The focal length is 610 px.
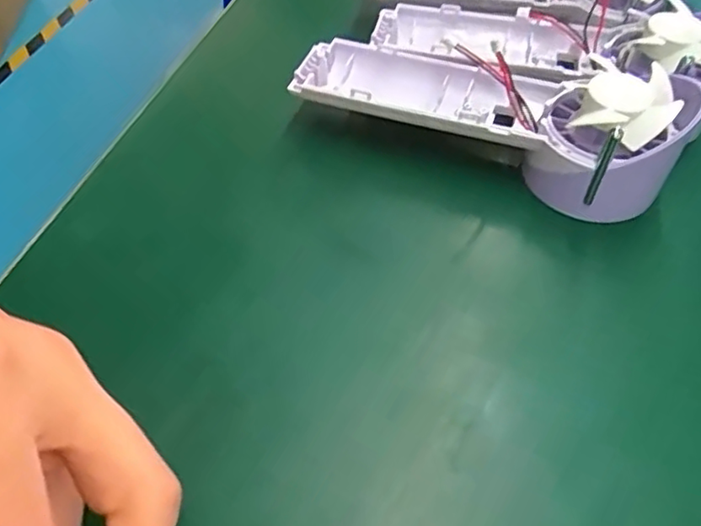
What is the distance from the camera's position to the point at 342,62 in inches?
11.88

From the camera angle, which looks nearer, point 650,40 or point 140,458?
point 140,458

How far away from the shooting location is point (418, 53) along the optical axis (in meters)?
0.295

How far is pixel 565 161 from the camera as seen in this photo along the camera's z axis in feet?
0.830

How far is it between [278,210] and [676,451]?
1.680ft

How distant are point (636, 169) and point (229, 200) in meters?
0.608

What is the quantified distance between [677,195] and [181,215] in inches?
27.14

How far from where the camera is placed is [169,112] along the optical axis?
2.623 feet

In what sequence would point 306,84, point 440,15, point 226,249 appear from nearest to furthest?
point 306,84 → point 440,15 → point 226,249

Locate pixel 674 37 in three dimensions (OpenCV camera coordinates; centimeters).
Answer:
(15.0, -10.4, 27.6)

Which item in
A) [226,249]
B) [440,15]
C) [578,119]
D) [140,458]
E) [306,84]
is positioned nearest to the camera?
[140,458]

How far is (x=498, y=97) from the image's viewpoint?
280mm

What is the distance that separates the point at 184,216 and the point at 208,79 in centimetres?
19.6

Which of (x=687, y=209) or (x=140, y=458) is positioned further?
(x=687, y=209)

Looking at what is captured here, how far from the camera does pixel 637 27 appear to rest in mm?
308

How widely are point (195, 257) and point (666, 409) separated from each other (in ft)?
2.121

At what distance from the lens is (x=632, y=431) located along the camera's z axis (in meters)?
0.378

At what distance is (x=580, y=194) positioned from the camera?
26.1 centimetres

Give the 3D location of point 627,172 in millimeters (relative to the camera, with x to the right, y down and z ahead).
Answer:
(115, -38, 249)

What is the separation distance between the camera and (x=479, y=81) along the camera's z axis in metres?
0.284

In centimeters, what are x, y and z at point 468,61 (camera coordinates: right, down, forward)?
(5.5, -9.4, 28.3)

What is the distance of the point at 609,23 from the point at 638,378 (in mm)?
202
